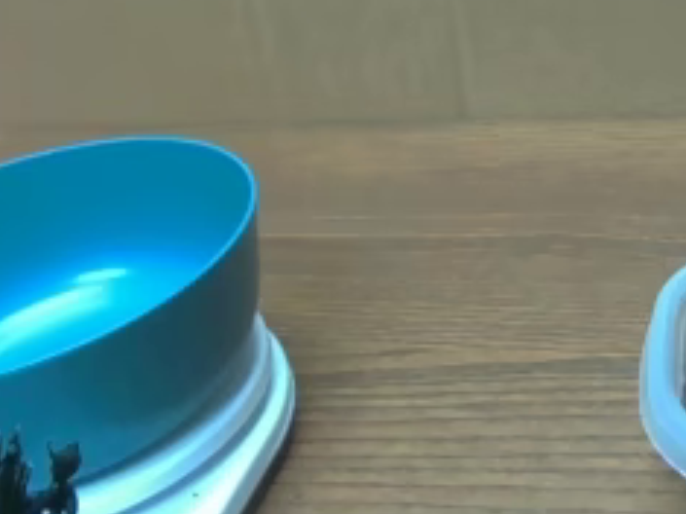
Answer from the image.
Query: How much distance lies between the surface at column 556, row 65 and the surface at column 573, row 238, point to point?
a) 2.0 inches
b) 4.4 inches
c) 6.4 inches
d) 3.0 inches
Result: c
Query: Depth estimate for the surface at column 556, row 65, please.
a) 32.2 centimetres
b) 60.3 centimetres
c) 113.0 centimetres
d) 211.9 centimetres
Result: b
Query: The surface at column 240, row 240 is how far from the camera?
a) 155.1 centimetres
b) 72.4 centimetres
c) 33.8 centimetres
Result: c
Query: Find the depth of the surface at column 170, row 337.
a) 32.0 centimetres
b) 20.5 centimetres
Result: a
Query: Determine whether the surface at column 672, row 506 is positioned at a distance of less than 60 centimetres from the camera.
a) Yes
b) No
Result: a
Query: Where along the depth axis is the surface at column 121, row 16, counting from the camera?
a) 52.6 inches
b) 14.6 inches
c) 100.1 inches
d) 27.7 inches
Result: d
